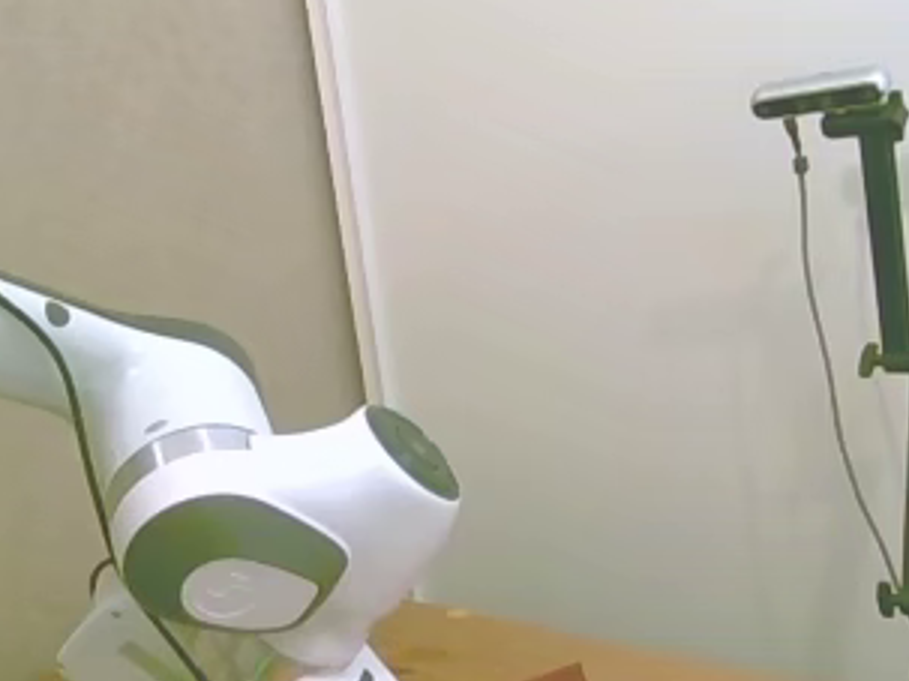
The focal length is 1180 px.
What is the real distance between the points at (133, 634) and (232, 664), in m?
0.07
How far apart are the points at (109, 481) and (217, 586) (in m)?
0.08
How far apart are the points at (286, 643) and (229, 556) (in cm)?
10.0
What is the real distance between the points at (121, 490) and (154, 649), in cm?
15.1
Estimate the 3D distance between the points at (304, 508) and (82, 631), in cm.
19.8
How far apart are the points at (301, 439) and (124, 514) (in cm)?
9.4
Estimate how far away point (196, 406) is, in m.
0.60
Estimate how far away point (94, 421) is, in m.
0.62
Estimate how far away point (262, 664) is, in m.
0.64
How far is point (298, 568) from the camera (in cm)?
57.6
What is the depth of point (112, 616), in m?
0.68
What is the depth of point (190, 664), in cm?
68.5
